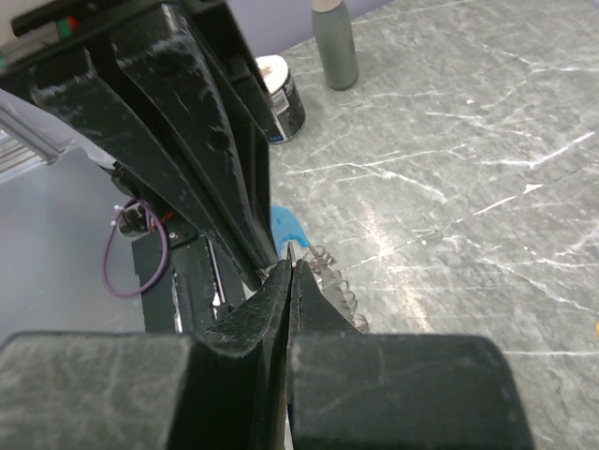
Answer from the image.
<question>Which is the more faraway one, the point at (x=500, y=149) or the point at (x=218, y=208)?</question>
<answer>Looks like the point at (x=500, y=149).</answer>
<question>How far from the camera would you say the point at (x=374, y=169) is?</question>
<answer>It's roughly 56.8 centimeters from the lens.</answer>
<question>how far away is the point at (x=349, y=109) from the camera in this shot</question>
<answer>It's about 64.1 centimeters away.</answer>
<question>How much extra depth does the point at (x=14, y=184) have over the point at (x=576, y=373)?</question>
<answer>40.2 centimeters.</answer>
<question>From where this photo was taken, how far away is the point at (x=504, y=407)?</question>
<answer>It's 3.0 centimeters away.</answer>
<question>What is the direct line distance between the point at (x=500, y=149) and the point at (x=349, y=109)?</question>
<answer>Roughly 25.1 centimeters.</answer>
